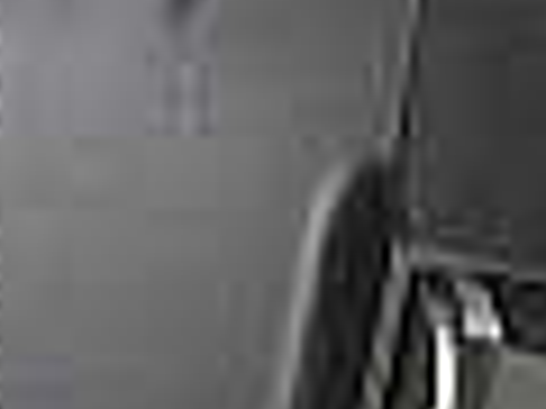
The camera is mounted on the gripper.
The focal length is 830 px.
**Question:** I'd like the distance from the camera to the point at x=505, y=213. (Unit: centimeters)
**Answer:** The depth is 48.5 cm.

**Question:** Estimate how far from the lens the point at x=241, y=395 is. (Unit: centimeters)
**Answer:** 40.0 cm.

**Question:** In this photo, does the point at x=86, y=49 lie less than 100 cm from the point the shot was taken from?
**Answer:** Yes.

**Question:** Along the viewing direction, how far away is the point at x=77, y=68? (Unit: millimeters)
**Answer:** Estimated at 414 mm.

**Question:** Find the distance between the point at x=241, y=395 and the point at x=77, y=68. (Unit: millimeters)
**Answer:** It's about 175 mm.

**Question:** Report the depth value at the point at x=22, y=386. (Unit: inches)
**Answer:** I'd say 15.3 in.

